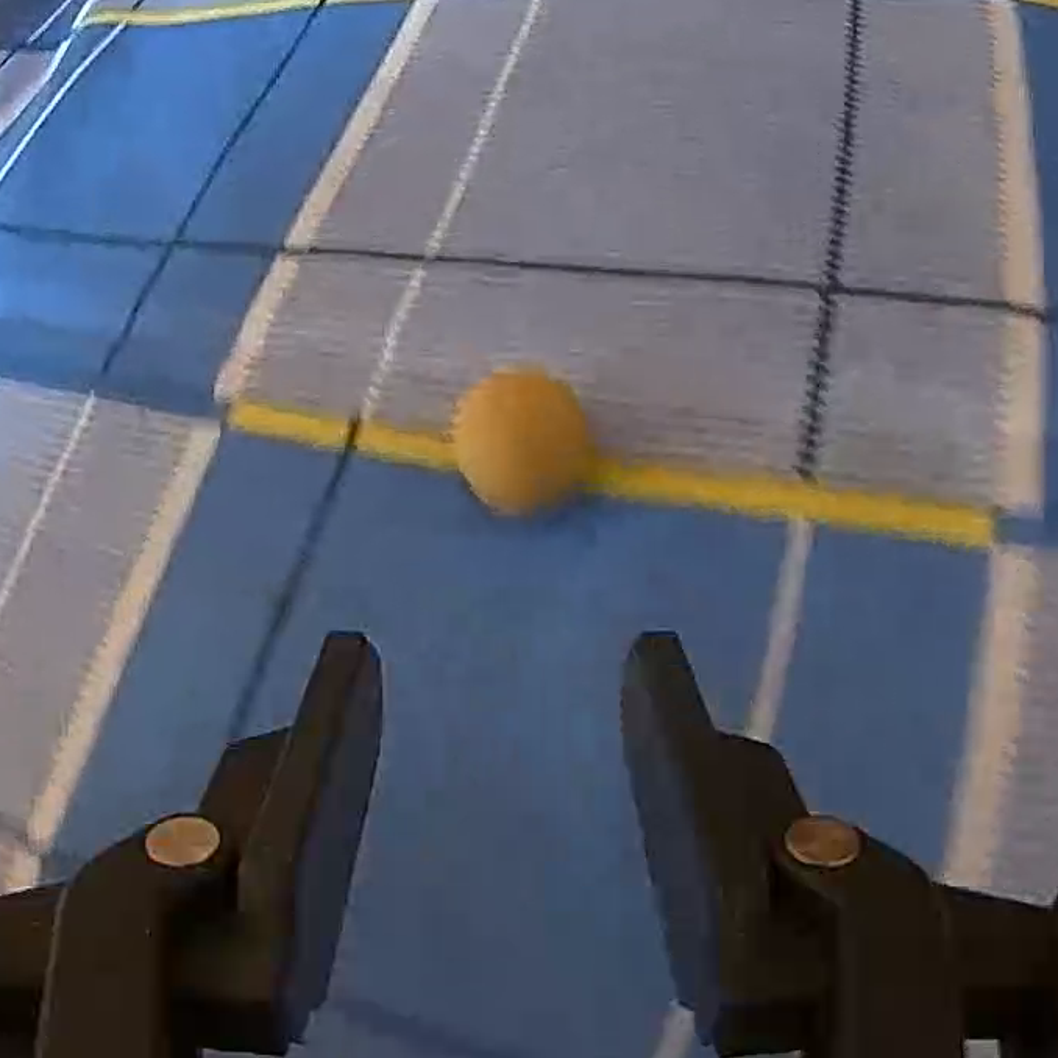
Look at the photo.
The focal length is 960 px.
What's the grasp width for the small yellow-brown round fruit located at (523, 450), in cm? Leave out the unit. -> 2.5
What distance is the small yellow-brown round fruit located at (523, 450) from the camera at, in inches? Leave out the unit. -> 6.9
